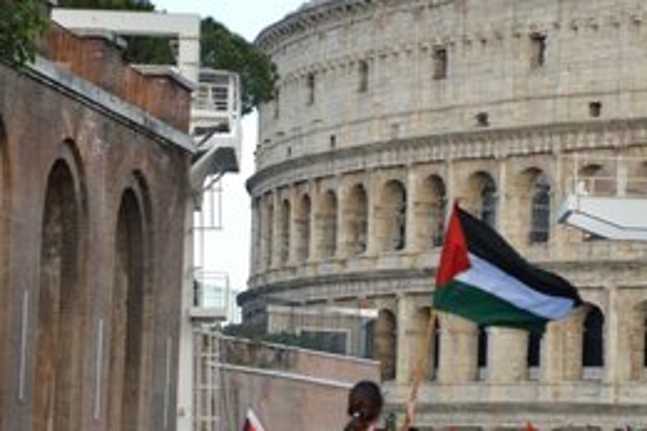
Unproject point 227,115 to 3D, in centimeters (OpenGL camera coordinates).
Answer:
(-164, 170, -5035)

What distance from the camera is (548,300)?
52.9ft

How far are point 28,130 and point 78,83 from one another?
6.61 feet

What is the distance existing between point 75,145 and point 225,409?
25.1 m

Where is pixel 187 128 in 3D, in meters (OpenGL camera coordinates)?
(-1.88, 1.21, -40.79)

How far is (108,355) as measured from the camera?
37.9 m

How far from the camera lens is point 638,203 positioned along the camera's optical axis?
175 feet

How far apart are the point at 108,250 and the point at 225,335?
27.3 m

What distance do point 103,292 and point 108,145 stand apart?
185 cm

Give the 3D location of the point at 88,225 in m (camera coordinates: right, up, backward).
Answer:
(-2.89, -0.12, -36.10)

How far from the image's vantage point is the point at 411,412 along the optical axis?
13.9 metres

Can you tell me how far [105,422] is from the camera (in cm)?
3773

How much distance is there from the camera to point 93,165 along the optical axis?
119 feet

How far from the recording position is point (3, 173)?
3254cm

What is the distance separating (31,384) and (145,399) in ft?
17.1

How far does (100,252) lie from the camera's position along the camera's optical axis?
120 ft

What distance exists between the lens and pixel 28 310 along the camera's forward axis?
33562 millimetres

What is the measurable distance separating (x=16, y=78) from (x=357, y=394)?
20.7 metres
